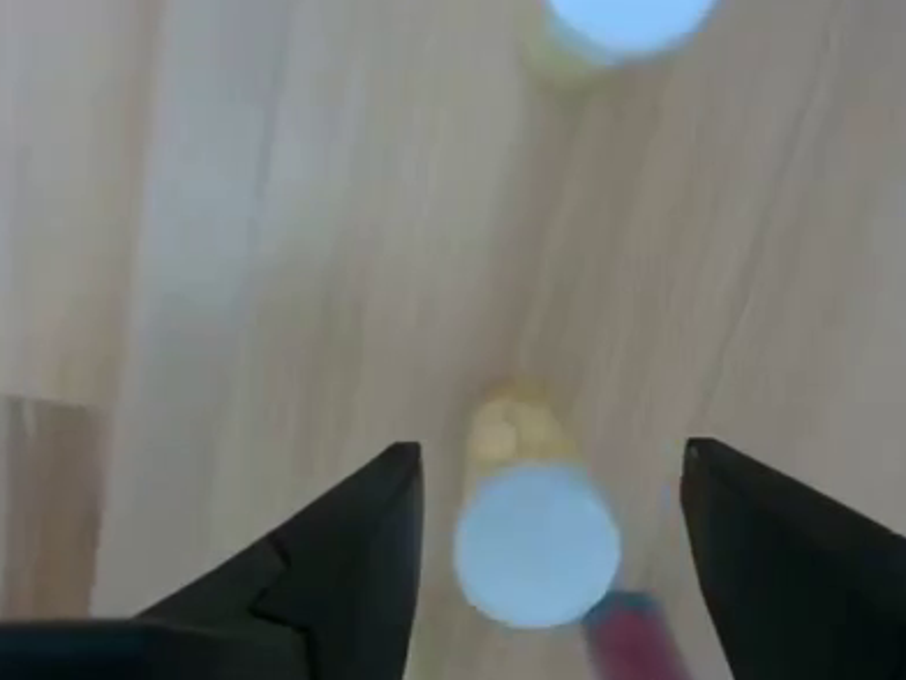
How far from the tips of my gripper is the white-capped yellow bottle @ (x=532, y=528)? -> My estimate: 1.1 centimeters.
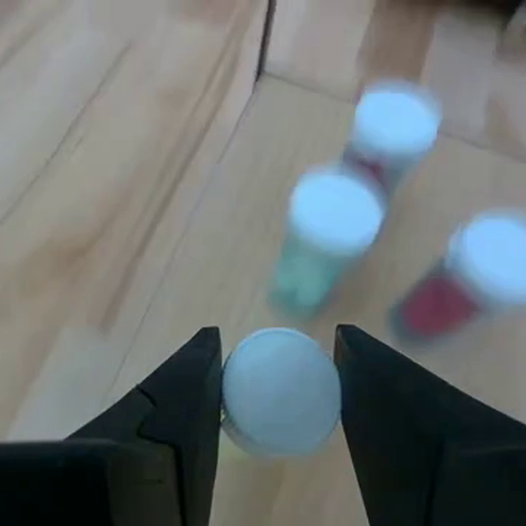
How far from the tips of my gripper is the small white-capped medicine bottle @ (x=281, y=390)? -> My estimate: 1.6 centimeters.
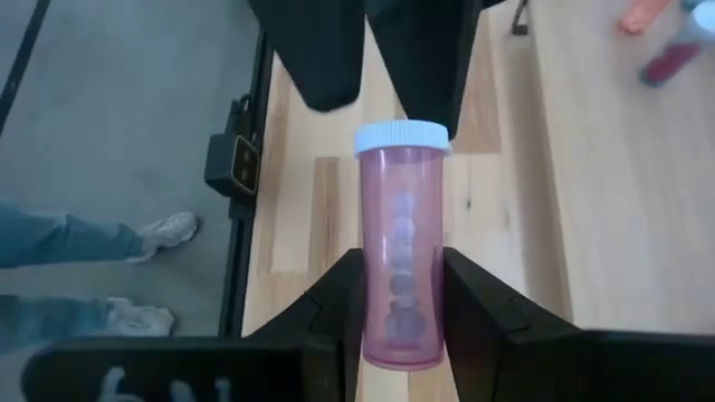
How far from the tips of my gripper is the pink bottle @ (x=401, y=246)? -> My estimate: 2.0 centimeters.
